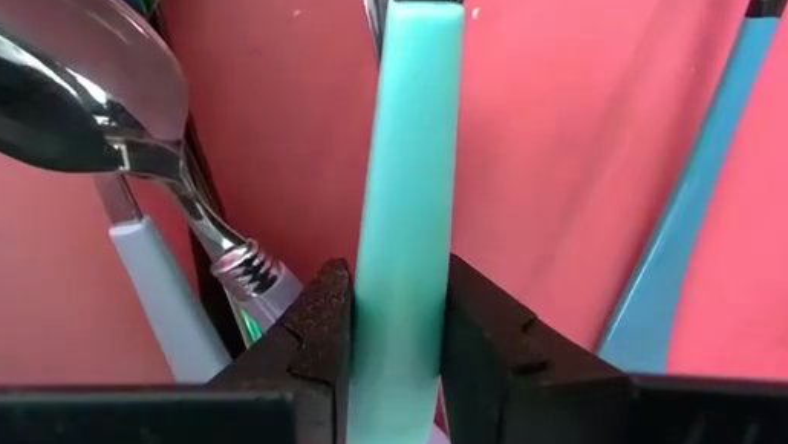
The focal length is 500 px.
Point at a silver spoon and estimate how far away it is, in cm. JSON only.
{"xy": [68, 100], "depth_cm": 7.2}
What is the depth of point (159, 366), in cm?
12.6
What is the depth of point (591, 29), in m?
0.091
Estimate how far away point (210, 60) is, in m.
0.093
